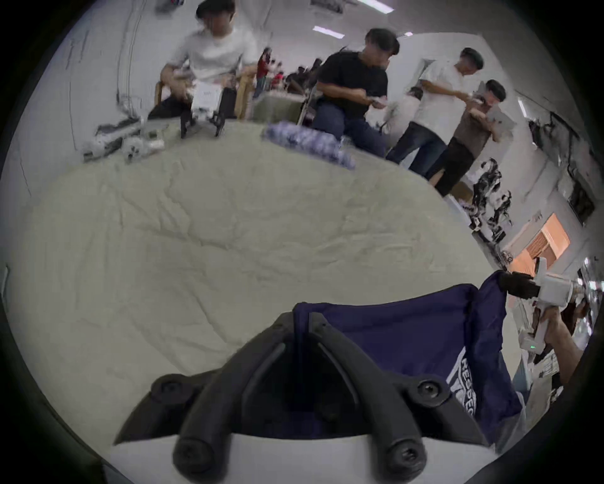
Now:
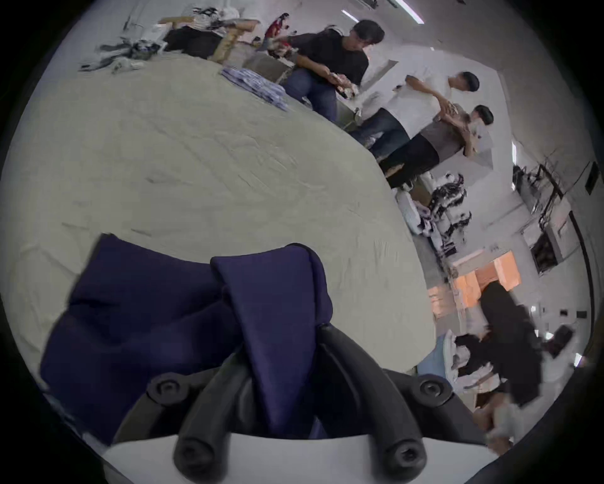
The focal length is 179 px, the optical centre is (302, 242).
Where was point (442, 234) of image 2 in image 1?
[489, 223]
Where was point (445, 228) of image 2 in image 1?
[490, 216]
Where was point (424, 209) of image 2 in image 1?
[470, 207]
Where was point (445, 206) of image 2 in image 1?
[487, 195]
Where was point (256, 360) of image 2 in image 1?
on the gripper
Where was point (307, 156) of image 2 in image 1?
[410, 228]
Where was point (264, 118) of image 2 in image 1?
[356, 193]
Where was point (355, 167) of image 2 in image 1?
[432, 210]
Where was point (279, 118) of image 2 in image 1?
[362, 186]
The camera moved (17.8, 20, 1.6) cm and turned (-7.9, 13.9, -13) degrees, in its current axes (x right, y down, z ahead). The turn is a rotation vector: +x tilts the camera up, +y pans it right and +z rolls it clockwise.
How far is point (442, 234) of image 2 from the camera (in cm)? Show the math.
Match in image 1: (489, 223)
Lens distortion: too large to triangulate
Estimated depth ~ 330.7 cm
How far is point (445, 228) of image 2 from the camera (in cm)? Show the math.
Match in image 1: (490, 216)
Lens distortion: too large to triangulate
Estimated depth ~ 317.9 cm
